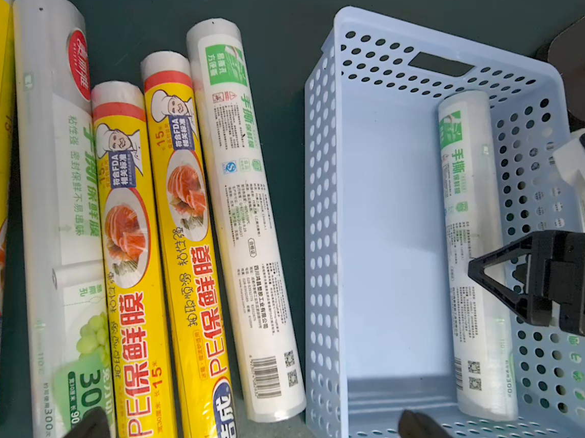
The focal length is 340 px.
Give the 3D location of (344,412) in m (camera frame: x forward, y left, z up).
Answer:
(0.227, -0.034, -0.123)

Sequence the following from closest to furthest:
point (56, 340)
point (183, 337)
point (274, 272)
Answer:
point (56, 340)
point (183, 337)
point (274, 272)

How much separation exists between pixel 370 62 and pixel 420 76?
0.191ft

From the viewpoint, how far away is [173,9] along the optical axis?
31.5 centimetres

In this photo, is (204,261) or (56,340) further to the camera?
(204,261)

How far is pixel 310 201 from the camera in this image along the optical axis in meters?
0.315

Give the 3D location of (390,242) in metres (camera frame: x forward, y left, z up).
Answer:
(0.351, -0.095, -0.023)

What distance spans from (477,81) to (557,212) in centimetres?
14.2

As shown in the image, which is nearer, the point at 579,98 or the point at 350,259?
the point at 350,259

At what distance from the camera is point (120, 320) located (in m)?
0.220

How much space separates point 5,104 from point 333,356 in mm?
289

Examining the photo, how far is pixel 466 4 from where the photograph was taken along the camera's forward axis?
1.503 ft

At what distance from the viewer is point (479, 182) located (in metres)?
0.340

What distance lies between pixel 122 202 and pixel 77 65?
0.102m

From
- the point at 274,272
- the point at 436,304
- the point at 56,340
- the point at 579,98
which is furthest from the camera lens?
the point at 579,98

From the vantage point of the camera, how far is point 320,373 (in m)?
0.266

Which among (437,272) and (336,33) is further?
(437,272)

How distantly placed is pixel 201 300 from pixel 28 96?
0.582 feet

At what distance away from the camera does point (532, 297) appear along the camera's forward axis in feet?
0.853

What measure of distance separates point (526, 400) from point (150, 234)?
38.5 cm

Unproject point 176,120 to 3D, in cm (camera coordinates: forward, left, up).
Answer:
(26.1, 9.1, 7.1)

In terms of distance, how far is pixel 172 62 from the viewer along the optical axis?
0.887ft

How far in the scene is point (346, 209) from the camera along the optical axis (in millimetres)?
339
